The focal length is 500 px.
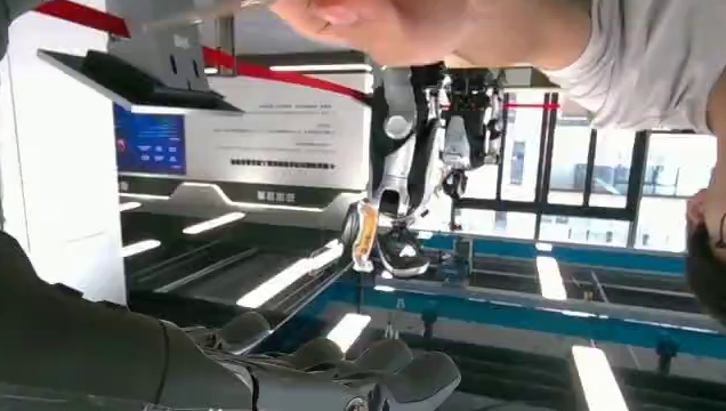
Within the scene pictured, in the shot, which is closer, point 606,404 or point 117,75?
point 117,75

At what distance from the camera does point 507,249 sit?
663.4 cm

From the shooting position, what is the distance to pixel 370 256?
2.167m

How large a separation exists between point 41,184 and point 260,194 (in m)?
5.111

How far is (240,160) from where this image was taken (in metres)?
8.102

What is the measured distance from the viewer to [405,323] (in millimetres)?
4691

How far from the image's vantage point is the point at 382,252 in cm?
215.5

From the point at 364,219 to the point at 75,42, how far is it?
2579mm

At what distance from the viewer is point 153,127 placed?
827.1 cm

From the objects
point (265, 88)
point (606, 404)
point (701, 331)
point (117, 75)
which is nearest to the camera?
point (117, 75)

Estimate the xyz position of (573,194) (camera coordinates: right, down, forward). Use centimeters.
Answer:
(310.2, -15.3, 758.9)

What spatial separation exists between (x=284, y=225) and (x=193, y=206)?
1.632 meters

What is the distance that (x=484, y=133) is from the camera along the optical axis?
414.5cm

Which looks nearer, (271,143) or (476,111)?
(476,111)

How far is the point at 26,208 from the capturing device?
2.915m

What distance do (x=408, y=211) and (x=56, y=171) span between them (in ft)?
8.334

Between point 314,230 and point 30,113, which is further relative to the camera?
point 314,230

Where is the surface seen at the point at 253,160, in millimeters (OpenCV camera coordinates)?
(-1806, -738, 8056)

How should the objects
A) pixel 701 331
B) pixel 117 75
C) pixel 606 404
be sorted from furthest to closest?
1. pixel 701 331
2. pixel 606 404
3. pixel 117 75

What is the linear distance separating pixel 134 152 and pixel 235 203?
82.08 inches

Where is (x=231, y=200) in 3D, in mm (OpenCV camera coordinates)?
(-2242, -84, 8231)

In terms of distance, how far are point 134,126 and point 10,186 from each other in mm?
5966

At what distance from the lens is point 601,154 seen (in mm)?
7398
